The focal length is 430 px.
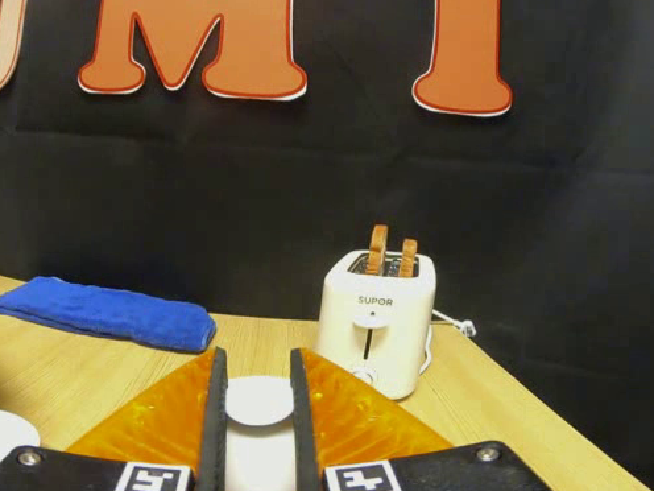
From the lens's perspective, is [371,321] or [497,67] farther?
[497,67]

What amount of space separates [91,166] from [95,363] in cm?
36.7

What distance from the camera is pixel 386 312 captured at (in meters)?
0.423

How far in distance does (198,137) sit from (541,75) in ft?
1.744

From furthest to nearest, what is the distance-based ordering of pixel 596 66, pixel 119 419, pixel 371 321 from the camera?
pixel 596 66 > pixel 371 321 > pixel 119 419

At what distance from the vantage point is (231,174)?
0.614 metres

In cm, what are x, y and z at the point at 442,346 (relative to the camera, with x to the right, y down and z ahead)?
(17.2, 17.3, 60.0)

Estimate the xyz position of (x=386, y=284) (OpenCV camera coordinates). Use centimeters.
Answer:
(6.1, 4.6, 42.9)

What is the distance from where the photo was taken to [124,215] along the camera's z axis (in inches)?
25.26

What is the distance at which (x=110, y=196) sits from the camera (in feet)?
2.066

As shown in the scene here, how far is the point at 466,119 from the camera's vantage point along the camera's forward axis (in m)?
0.558

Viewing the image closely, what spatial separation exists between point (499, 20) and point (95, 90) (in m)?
0.647

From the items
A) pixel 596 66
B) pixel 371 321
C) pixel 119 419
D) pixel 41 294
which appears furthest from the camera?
pixel 41 294

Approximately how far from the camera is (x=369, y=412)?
0.381ft

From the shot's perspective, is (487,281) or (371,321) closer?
(371,321)

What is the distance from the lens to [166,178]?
62.1cm

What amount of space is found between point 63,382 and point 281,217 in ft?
1.327

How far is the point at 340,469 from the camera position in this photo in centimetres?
8.4

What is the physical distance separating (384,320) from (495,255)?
0.290 metres

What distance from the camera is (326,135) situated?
0.587m

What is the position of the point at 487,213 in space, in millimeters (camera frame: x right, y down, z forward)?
(241, -45, 603)

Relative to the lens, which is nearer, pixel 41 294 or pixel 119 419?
pixel 119 419

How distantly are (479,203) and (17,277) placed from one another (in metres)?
0.848
